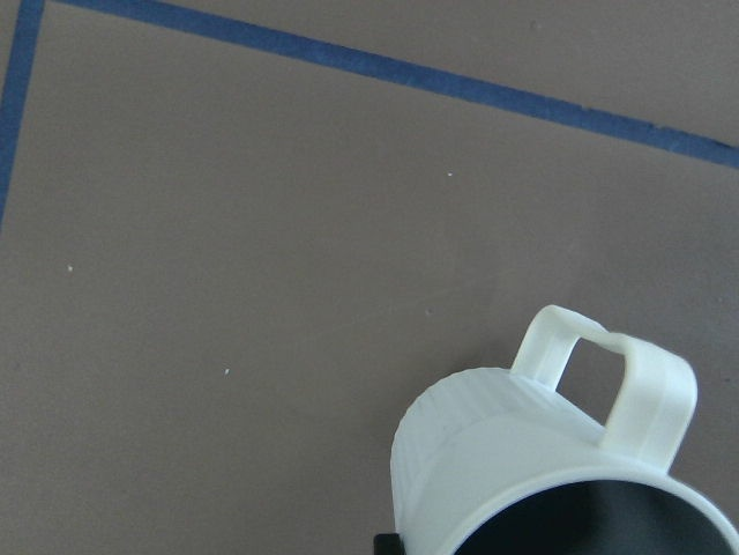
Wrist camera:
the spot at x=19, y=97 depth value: 22.1 centimeters.
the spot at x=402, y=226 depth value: 22.8 centimeters.
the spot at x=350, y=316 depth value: 22.9 centimeters.
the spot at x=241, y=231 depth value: 22.6 centimeters.
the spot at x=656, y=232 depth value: 23.1 centimeters.
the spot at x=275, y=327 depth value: 22.9 centimeters.
